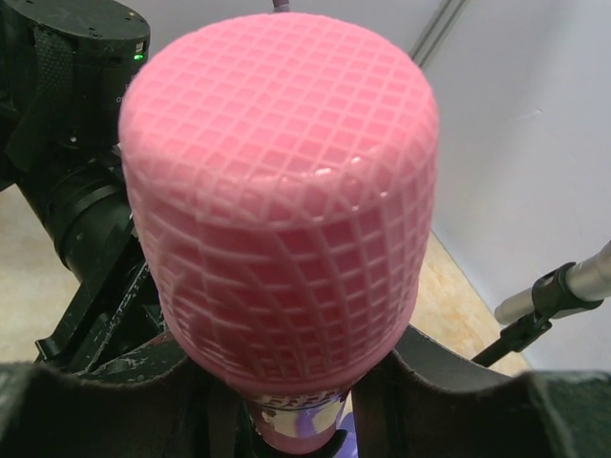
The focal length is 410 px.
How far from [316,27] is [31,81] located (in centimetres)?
15.6

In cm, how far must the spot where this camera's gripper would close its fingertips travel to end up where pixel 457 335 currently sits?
49.7

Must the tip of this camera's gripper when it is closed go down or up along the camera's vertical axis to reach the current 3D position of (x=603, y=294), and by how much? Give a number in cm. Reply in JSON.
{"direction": "down", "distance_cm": 3.2}

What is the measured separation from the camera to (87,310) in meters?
0.168

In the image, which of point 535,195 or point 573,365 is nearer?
point 573,365

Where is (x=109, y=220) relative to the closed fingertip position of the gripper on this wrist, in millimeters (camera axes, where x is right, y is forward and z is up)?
(-86, 37, 25)

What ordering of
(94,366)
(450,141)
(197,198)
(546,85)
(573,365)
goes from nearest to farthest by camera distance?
(197,198) < (94,366) < (573,365) < (546,85) < (450,141)

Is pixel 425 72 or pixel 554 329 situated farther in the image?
pixel 425 72

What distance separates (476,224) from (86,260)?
0.669 metres

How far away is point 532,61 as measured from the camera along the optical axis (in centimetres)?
64.5

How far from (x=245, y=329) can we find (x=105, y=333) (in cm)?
12.7

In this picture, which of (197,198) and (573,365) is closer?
(197,198)

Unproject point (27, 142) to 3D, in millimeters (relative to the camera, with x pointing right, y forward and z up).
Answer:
(-125, 185, 39)

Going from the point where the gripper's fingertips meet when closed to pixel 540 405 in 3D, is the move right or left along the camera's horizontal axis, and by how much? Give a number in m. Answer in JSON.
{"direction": "right", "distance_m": 0.021}

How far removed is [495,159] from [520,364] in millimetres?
331

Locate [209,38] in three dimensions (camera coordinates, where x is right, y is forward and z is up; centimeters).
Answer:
(-1.6, 6.7, 3.1)

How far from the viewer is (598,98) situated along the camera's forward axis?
22.45 inches

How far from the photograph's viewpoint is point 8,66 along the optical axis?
176 millimetres

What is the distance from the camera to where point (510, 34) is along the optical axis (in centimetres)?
67.3

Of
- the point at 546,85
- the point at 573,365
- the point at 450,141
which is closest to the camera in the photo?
the point at 573,365

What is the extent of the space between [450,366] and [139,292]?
0.400 ft

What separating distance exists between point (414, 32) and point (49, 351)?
2.630ft

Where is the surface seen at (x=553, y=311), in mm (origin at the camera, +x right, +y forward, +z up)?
(224, 368, -75)

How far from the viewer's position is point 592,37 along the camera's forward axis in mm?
576

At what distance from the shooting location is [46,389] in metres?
0.034

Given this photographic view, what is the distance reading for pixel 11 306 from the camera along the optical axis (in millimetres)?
342

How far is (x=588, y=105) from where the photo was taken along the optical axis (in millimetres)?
580
